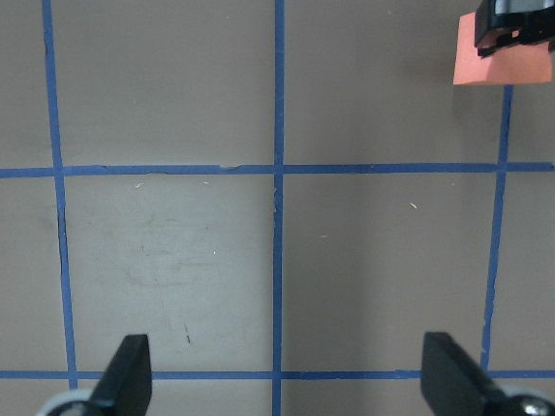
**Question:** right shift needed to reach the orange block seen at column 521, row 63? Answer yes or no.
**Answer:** yes

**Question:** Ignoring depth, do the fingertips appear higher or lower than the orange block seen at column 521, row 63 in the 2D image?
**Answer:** The fingertips are lower in the 2D image.

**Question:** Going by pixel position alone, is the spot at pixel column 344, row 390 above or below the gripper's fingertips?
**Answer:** In the photo, the spot at pixel column 344, row 390 is below the gripper's fingertips.

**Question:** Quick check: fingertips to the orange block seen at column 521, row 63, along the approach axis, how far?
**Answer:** Roughly 27.2 cm ahead of the tips.

